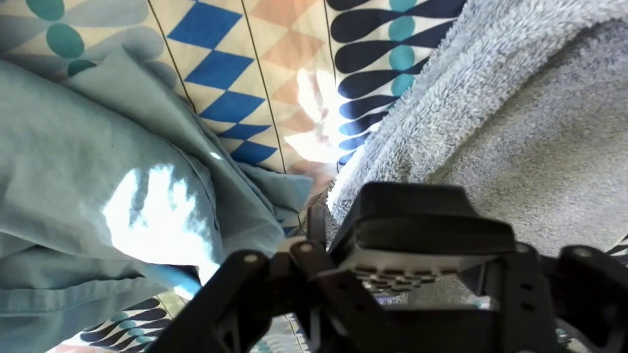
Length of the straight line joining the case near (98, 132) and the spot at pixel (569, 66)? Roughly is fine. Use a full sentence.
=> From the case near (98, 132) to the spot at pixel (569, 66) it is 267 millimetres.
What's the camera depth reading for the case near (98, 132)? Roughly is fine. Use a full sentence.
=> The z-distance from the camera to the case near (98, 132) is 195 millimetres.
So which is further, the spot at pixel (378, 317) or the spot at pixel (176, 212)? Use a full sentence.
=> Between the spot at pixel (378, 317) and the spot at pixel (176, 212), the one lying at greater depth is the spot at pixel (176, 212).
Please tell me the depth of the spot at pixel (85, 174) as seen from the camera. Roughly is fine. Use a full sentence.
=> The image puts the spot at pixel (85, 174) at a depth of 198 millimetres.
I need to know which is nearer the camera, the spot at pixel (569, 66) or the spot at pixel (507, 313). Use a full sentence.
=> Of the spot at pixel (569, 66) and the spot at pixel (507, 313), the one in front from the camera's view is the spot at pixel (507, 313).
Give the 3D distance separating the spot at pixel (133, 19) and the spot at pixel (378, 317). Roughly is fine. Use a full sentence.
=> A straight line from the spot at pixel (133, 19) to the spot at pixel (378, 317) would be 190 millimetres long.
